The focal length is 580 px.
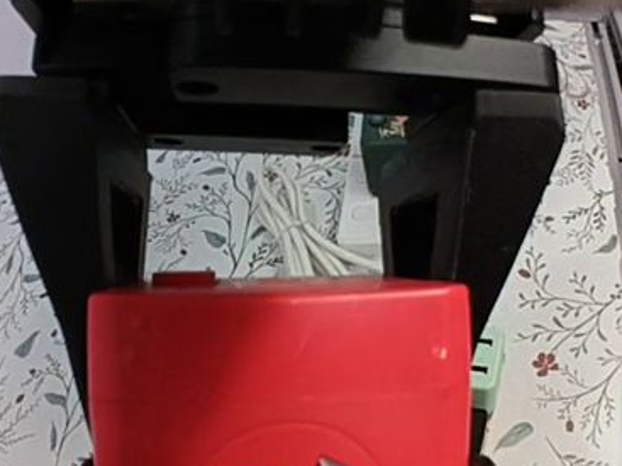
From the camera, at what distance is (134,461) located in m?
0.08

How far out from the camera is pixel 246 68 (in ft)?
0.30

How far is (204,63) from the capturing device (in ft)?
0.30

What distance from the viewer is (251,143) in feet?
0.46

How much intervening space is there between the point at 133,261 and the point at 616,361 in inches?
14.01

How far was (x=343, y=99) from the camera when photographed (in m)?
0.10

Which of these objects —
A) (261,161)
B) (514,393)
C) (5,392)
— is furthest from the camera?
(261,161)

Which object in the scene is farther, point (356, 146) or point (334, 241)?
point (356, 146)

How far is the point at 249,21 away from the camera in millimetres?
92

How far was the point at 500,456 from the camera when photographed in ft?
1.10

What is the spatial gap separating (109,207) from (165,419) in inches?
1.71

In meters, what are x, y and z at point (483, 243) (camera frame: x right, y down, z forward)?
(0.032, 0.002, 0.103)

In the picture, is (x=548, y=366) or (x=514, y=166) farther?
(x=548, y=366)

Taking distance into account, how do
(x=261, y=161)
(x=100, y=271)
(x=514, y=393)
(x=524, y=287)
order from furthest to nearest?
(x=261, y=161) → (x=524, y=287) → (x=514, y=393) → (x=100, y=271)

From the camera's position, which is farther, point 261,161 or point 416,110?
point 261,161

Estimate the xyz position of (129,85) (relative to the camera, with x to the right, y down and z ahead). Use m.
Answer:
(-0.033, -0.027, 0.100)

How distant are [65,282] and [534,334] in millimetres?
358

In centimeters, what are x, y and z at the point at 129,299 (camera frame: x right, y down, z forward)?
(-2.6, 1.0, 8.1)

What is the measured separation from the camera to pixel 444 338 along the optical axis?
0.09m

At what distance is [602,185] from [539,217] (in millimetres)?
71

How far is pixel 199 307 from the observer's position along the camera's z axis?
0.269 ft

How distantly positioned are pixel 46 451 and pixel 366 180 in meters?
0.34

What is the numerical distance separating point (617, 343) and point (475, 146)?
342mm
